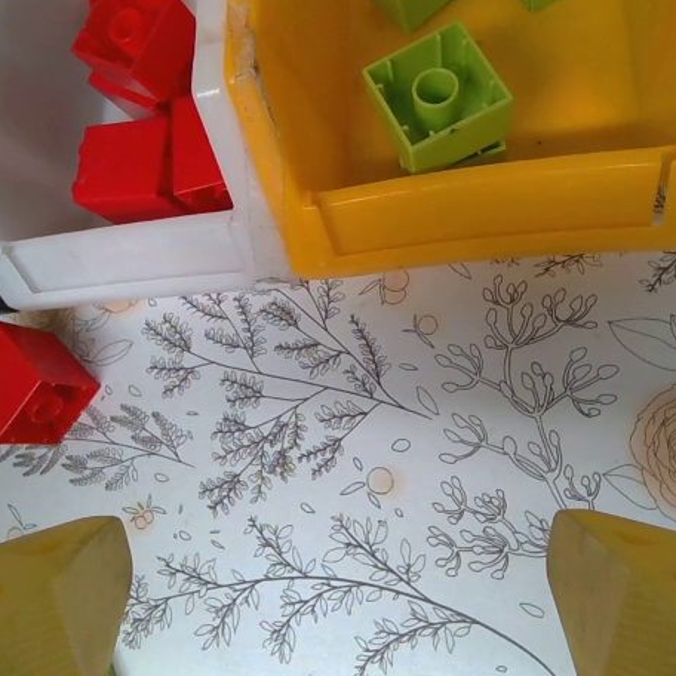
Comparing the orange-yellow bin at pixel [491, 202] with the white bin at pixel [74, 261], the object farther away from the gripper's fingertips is the white bin.
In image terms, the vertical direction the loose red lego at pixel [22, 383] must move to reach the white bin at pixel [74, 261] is up.
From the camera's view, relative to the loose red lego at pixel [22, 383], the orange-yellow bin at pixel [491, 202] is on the right.
